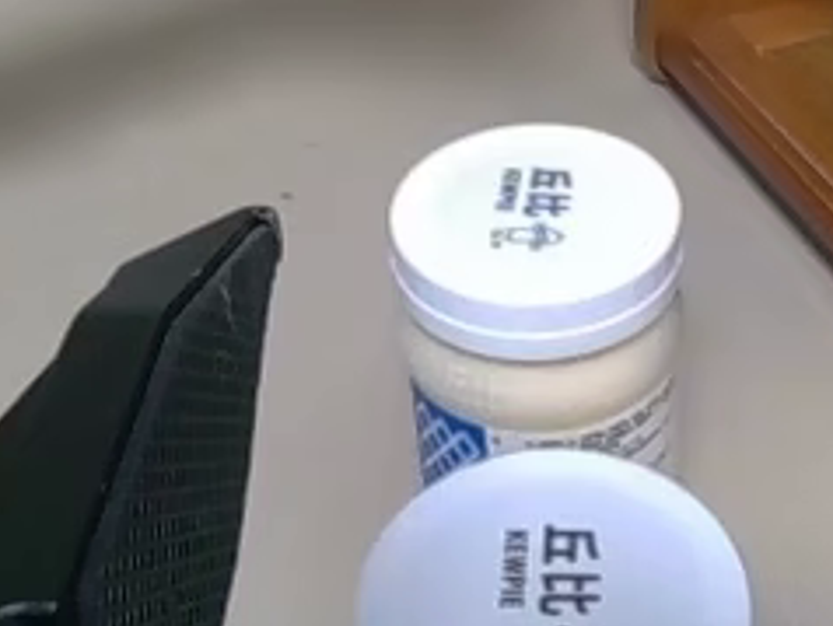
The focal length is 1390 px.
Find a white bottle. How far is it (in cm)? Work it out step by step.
Pixel: (533, 232)
Edge pixels: (406, 308), (675, 291)
Span in the image = √((675 - 406)² + (308 - 291)²) = 270 px
Physical span ≈ 4.8 cm
Distance = focal length × physical span / span in the image = 1390 × 4.8 / 270 = 24.7 cm
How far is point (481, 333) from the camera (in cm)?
23.9
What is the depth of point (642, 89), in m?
0.44
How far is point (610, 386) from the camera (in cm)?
24.9
